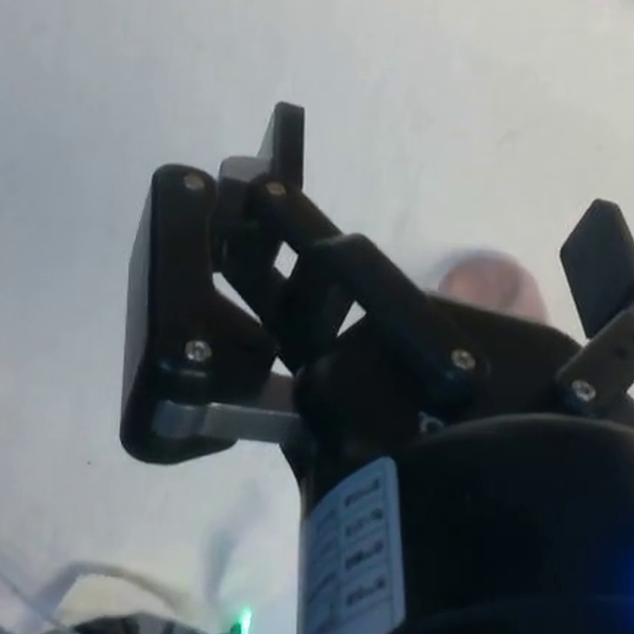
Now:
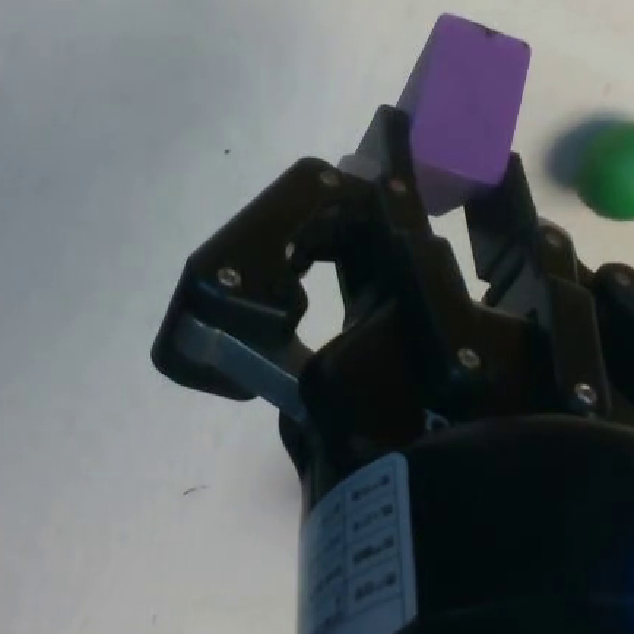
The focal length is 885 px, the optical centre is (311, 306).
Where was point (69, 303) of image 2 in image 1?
[174, 108]
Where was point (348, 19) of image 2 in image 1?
out of view
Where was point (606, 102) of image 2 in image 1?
out of view
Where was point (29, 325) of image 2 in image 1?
[141, 131]
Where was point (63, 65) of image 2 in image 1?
out of view
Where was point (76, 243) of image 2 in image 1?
[179, 46]
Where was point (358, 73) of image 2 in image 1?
out of view
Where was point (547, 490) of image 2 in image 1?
on the gripper
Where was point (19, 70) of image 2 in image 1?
out of view
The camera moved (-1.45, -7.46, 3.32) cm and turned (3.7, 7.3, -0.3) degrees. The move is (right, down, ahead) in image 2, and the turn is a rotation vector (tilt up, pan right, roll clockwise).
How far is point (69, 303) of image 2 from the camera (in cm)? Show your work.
Same point in image 1: (174, 108)
Lens distortion: small
Corrected for the turn = (174, 108) rotated by (-3.7, -7.3, 0.3) degrees = (59, 162)
Disparity in y = 162 - 303 = -141 px
Pixels from centre = 162 - 306 = -144 px
Depth = (focal length * move down - pixels from centre * move ahead) / disparity = (885 * (-7.46) - (-144) * 3.32) / (-141) = (-6602.1 - (-478.08)) / (-141) = -6124.02 / (-141) = 43.4 cm
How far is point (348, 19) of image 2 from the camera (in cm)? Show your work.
Same point in image 1: out of view, so can't triangulate
Estimated depth: about 36.3 cm
